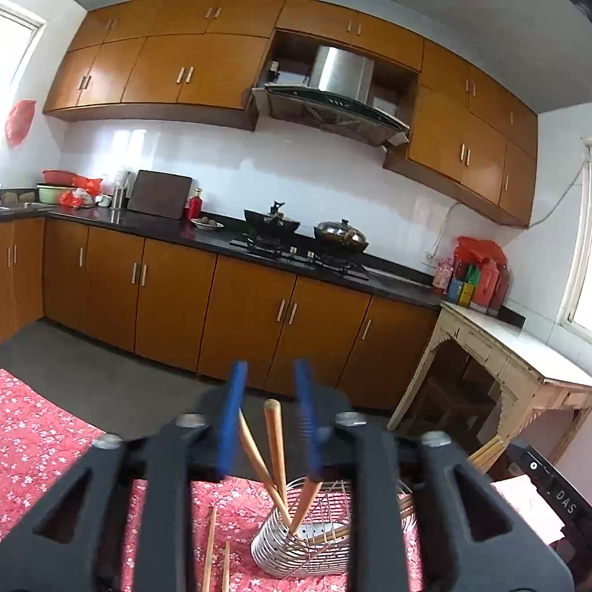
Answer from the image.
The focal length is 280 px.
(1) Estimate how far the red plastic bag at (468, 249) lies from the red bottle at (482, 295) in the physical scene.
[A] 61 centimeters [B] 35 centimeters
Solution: B
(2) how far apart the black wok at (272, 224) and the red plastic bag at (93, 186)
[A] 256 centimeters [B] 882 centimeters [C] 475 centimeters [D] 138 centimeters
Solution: D
